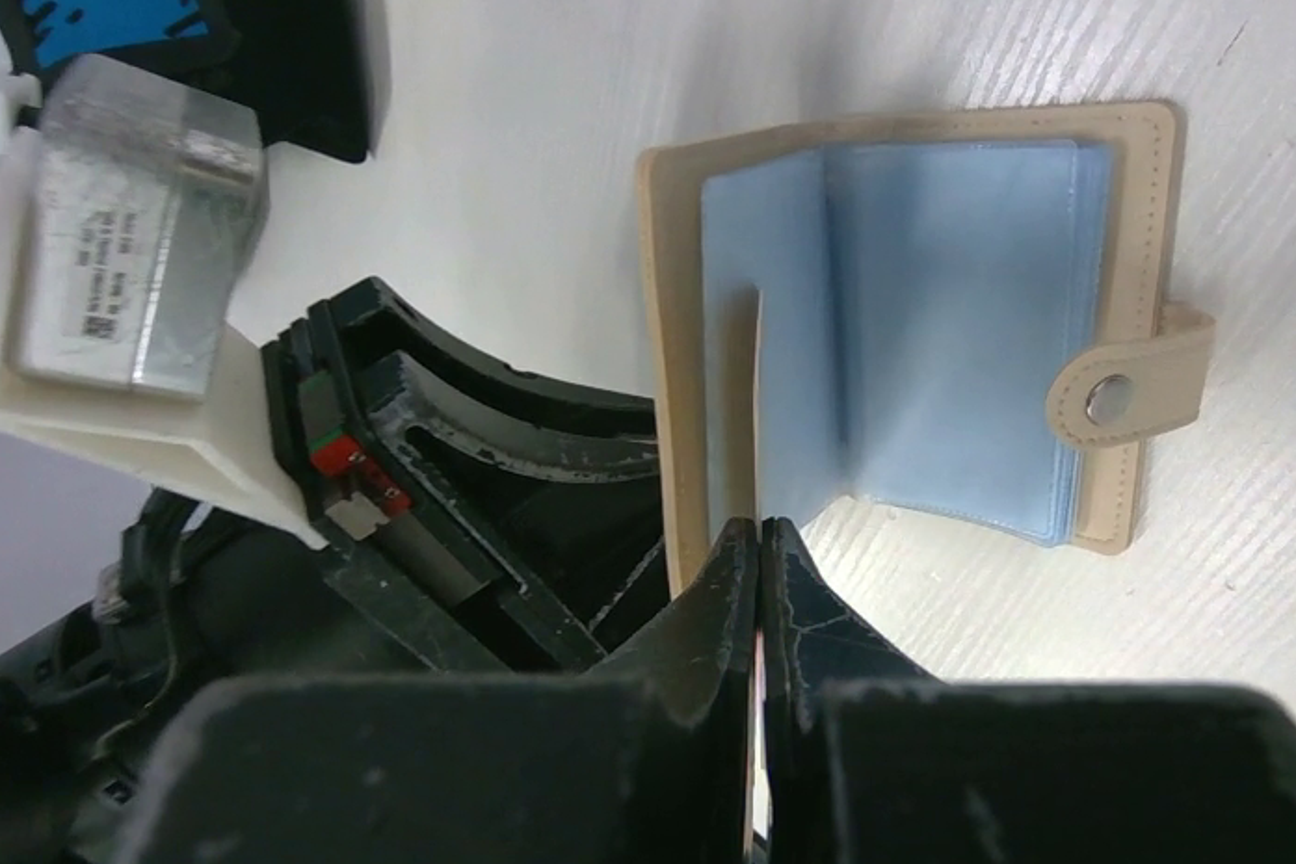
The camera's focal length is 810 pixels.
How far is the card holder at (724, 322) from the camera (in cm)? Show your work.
True size ≈ 11.3 cm
Edges: (656, 362), (1203, 316)
Size in pixels = √((1203 − 656)² + (362 − 316)²) = 549 px
Distance = focal length × true size ÷ size in pixels = 810 × 11.3 ÷ 549 = 16.7 cm
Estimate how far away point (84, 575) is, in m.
0.588
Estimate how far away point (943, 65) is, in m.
0.177
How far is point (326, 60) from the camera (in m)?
0.270
